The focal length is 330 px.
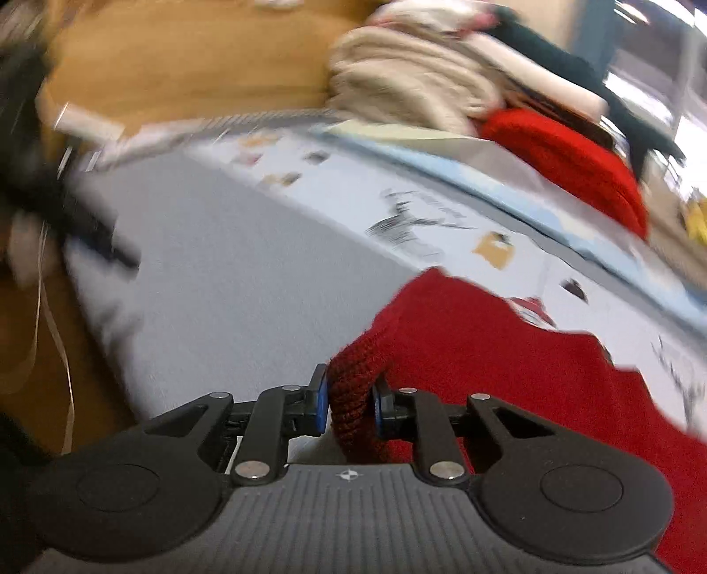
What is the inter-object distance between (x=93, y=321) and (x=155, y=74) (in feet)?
2.476

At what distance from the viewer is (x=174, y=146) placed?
685 millimetres

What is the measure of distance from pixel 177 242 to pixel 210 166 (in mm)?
297

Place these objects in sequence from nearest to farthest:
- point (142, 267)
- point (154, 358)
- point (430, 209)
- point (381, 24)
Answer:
point (154, 358)
point (142, 267)
point (430, 209)
point (381, 24)

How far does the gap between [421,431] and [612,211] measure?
3.126ft

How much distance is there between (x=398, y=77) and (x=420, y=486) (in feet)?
3.618

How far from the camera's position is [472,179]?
770 millimetres

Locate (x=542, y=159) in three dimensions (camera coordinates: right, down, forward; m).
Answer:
(0.517, -0.366, 0.733)

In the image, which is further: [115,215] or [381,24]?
[381,24]

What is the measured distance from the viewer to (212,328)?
0.996 ft

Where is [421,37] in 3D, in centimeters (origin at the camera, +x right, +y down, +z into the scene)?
(23.1, -84.7, 82.6)

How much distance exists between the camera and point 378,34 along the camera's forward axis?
34.52 inches

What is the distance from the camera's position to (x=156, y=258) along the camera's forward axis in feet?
1.192

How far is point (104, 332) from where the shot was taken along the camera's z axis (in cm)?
27.1

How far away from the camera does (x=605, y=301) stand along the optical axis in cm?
49.8

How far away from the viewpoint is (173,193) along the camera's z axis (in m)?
0.498

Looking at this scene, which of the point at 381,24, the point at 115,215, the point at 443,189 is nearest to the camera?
the point at 115,215

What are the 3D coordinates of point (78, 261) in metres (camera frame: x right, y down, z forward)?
(-0.366, -0.046, 0.331)

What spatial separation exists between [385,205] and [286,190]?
0.182 meters

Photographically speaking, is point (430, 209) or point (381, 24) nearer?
point (430, 209)

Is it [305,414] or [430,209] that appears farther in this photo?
[430,209]

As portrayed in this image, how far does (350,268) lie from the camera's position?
41.8 cm

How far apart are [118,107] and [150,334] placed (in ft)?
2.447
